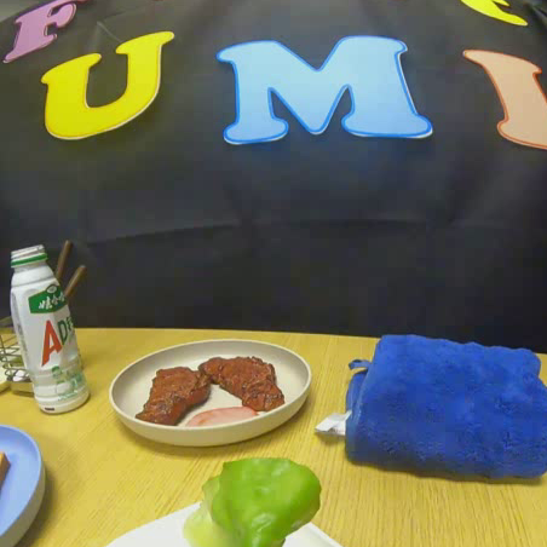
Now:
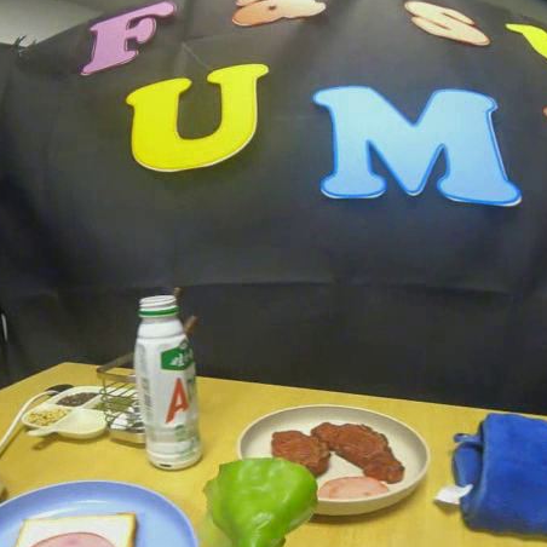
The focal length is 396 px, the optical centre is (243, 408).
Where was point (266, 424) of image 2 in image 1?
[151, 362]
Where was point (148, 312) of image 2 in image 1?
[18, 262]
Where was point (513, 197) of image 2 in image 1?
[424, 130]
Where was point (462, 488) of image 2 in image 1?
[345, 415]
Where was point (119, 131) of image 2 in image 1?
[34, 108]
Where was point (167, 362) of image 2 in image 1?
[35, 306]
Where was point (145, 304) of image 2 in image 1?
[16, 255]
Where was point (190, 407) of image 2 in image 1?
[65, 348]
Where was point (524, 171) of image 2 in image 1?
[437, 106]
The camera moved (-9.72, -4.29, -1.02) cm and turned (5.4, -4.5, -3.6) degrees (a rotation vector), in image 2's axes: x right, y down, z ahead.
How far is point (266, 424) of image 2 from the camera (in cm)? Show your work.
Match in image 1: (151, 362)
Lens distortion: too large to triangulate
Depth ~ 48.5 cm
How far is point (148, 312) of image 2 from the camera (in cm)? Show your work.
Match in image 1: (18, 262)
Lens distortion: too large to triangulate
Depth ~ 37.5 cm
